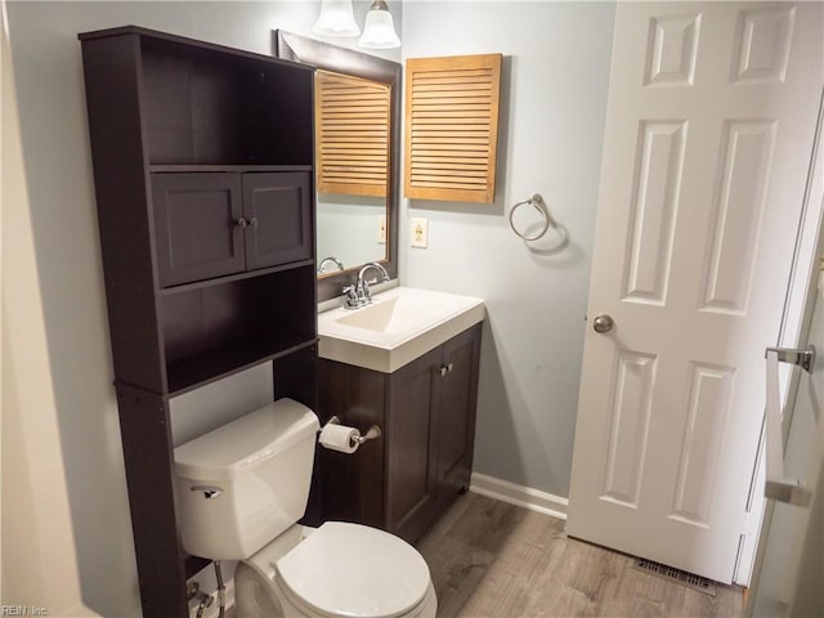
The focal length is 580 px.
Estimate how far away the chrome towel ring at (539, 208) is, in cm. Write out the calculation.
Endpoints: (520, 201), (539, 240)
Physical span ≈ 16.8 cm
Span in pixels = √((539 − 520)² + (240 − 201)²) = 43 px
Distance = focal length × physical span / span in pixels = 580 × 16.8 / 43 = 226.6 cm
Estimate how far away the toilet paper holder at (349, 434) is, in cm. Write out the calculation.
Endpoints: (320, 427), (379, 438)
Physical span ≈ 19.4 cm
Span in pixels = √((379 − 320)² + (438 − 427)²) = 60 px
Distance = focal length × physical span / span in pixels = 580 × 19.4 / 60 = 187.5 cm
